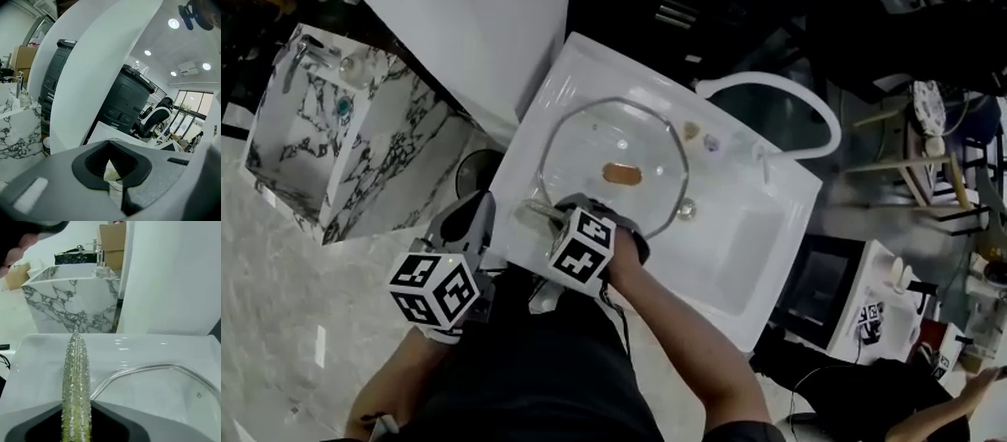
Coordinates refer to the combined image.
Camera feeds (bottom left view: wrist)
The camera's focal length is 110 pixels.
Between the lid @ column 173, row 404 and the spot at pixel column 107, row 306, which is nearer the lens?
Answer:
It looks like the lid @ column 173, row 404 is nearer.
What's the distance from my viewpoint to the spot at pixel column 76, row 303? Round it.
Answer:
52 centimetres from the camera.
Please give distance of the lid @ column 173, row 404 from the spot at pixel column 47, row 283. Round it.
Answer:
That's roughly 58 centimetres.
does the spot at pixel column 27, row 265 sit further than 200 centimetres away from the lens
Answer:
yes
